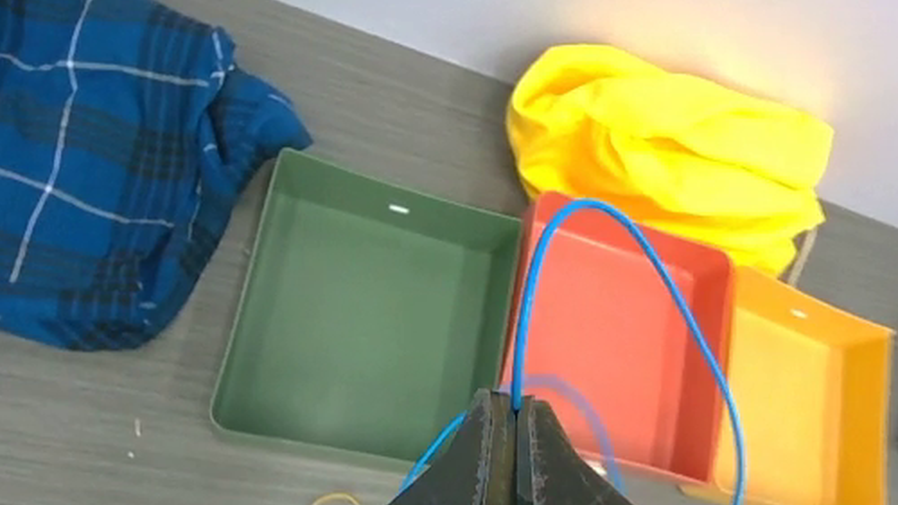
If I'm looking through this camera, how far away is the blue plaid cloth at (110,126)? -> ~47.7 cm.
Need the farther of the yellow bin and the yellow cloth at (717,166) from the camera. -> The yellow bin.
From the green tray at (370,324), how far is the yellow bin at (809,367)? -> ~43.2 cm.
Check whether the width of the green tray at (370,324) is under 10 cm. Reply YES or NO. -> NO.
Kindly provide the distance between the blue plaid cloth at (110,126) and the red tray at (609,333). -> ~40.5 cm.
